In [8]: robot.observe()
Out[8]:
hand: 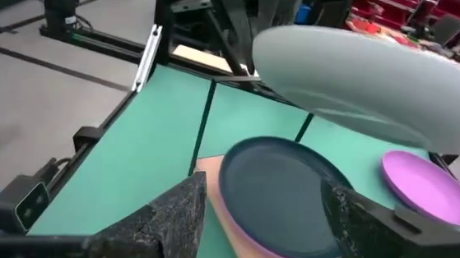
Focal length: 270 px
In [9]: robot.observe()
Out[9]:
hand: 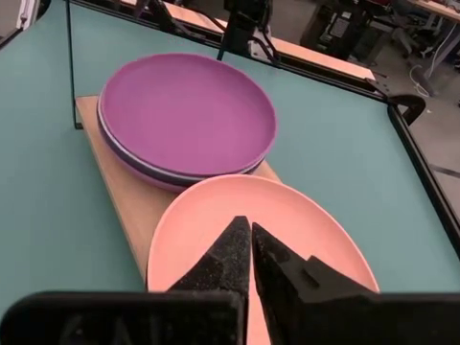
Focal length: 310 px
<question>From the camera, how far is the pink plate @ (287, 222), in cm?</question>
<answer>29.8 centimeters</answer>
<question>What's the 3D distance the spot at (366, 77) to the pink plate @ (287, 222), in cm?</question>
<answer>58.4 centimeters</answer>
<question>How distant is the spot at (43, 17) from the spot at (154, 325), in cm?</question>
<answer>65.3 centimeters</answer>
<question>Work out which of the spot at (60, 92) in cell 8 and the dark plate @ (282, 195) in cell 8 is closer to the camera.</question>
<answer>the dark plate @ (282, 195) in cell 8</answer>
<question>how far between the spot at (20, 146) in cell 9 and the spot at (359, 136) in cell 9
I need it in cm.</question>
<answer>53.6 centimeters</answer>
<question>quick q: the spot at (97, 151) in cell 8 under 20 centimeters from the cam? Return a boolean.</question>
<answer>false</answer>
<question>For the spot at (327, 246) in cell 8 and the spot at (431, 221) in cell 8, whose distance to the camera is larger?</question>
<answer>the spot at (327, 246) in cell 8</answer>
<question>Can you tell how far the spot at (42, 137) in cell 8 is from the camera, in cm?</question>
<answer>143.5 centimeters</answer>
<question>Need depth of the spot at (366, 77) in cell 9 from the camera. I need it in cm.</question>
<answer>74.2 centimeters</answer>
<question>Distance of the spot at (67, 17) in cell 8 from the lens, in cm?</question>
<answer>61.5 centimeters</answer>
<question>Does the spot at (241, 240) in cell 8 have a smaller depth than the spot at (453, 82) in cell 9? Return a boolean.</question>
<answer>true</answer>
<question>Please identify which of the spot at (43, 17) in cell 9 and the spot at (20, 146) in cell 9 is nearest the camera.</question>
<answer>the spot at (20, 146) in cell 9</answer>
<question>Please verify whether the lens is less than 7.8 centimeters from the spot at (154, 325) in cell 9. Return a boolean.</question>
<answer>true</answer>
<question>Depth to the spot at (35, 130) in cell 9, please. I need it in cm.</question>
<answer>36.9 centimeters</answer>
